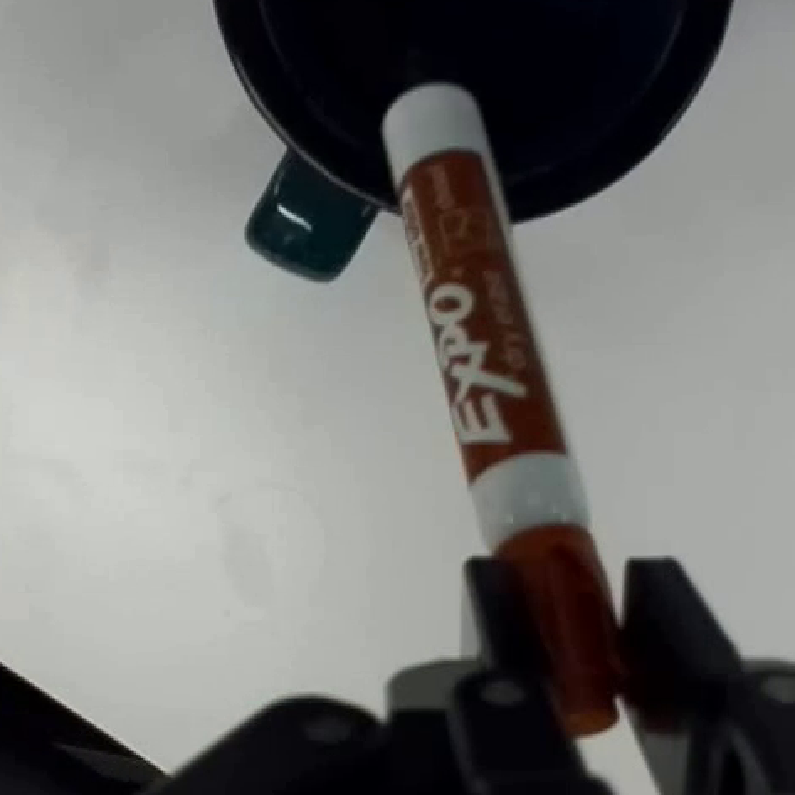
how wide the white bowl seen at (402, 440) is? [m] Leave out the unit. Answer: not in frame
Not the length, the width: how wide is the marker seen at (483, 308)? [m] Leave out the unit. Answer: 0.015
